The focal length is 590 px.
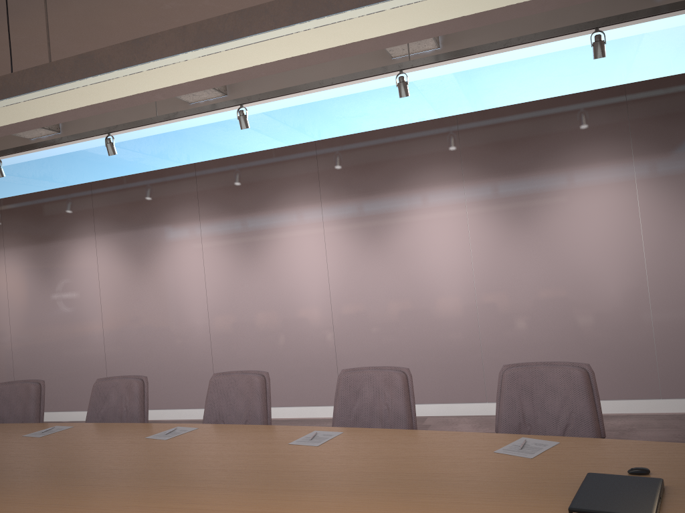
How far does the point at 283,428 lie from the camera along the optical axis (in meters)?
3.11

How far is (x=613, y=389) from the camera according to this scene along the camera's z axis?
5523mm

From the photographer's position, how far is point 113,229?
7.46 metres

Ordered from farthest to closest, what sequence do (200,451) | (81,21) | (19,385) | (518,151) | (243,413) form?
(518,151) → (19,385) → (243,413) → (81,21) → (200,451)

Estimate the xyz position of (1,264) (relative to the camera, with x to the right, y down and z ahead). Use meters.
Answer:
(-4.65, 0.11, 8.09)

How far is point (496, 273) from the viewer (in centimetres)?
588

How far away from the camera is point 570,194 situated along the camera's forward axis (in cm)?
565

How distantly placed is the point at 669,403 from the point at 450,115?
3.52 metres

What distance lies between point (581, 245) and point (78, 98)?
15.1 feet

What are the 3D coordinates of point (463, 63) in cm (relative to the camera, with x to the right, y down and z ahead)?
(129, -206, 632)

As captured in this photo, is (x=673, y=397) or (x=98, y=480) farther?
(x=673, y=397)

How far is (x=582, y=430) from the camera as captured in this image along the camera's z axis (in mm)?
2914

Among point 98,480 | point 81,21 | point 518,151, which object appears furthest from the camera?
point 518,151

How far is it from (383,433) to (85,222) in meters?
6.07

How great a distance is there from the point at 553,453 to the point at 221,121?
6034mm

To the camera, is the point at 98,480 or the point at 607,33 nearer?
the point at 98,480

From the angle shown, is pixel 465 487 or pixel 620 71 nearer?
pixel 465 487

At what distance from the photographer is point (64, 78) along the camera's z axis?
8.16ft

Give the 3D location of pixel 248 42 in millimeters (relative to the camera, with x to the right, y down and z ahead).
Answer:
(-348, -793, 2194)

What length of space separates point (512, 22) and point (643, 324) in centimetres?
316

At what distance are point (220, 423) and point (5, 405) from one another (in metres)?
1.91

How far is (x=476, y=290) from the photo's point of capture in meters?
5.95

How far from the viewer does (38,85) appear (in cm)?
253
